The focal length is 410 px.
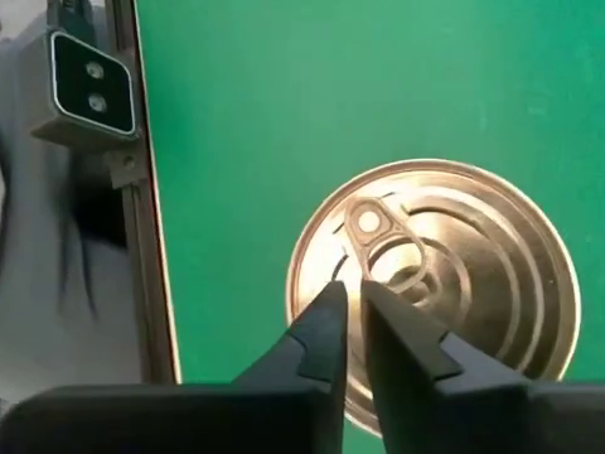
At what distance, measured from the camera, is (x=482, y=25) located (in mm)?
160

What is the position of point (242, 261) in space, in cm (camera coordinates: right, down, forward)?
(-2.8, 1.6, 19.4)

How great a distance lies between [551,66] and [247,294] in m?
0.156

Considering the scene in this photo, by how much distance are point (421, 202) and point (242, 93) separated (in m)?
0.121

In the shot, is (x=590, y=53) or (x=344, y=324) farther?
(x=590, y=53)

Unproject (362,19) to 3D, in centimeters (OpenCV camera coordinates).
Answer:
(2.7, -9.2, 18.1)

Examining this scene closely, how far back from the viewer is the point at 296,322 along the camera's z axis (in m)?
0.081

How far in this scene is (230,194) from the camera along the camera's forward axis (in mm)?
200

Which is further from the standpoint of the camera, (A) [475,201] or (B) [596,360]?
(B) [596,360]

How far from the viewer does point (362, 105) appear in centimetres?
17.7

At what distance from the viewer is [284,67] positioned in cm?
19.5

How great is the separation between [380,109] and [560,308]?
0.107 metres

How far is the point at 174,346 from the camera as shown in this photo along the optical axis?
204 mm

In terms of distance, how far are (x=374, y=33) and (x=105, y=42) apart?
6.37 inches

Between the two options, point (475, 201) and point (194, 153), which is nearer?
point (475, 201)

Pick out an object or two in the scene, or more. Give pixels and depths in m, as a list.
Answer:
- short round gold-lidded tin (435,289): 0.115 m

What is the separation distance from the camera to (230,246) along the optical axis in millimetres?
197

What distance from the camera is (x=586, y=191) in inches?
5.53
